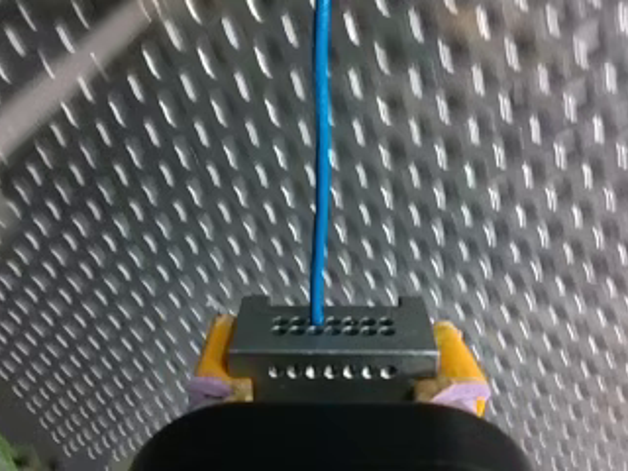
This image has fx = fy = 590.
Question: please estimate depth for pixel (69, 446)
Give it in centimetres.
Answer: 43.1 centimetres

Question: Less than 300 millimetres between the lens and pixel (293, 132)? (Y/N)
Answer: Y

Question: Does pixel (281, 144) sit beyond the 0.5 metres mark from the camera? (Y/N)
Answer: N

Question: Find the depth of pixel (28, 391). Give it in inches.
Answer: 15.0 inches

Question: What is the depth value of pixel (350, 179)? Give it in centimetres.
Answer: 22.4 centimetres

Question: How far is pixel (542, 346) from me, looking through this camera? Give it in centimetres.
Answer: 26.9 centimetres

